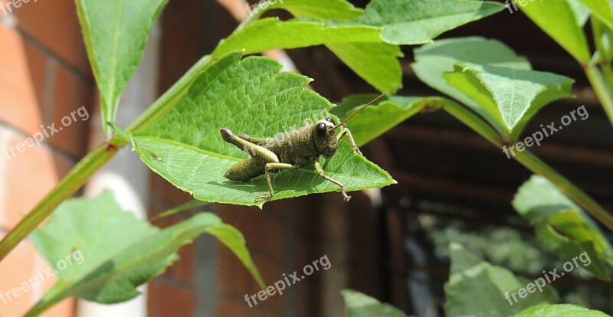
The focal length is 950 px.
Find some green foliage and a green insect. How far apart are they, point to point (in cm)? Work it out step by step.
Green foliage: pixel (236, 110), depth ~ 20.2 cm
Green insect: pixel (289, 151), depth ~ 21.5 cm
Difference across the image ~ 1.4 cm
Depth difference = 21.5 - 20.2 = 1.3 cm
Straight-line distance = sqrt(difference across the image**2 + depth difference**2) = sqrt(1.4**2 + 1.3**2) = 1.9 cm
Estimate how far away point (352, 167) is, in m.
0.186
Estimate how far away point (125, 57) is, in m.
0.232
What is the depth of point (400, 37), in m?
0.215
